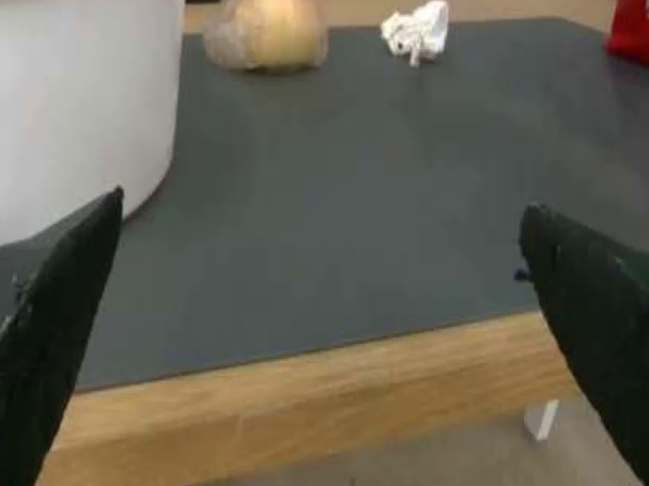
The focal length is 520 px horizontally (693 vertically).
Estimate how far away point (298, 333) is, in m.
0.190
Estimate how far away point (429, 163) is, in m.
0.302
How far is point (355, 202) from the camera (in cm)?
26.6
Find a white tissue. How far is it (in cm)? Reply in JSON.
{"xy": [417, 34], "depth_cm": 45.6}
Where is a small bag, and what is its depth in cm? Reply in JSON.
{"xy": [267, 29], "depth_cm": 40.9}
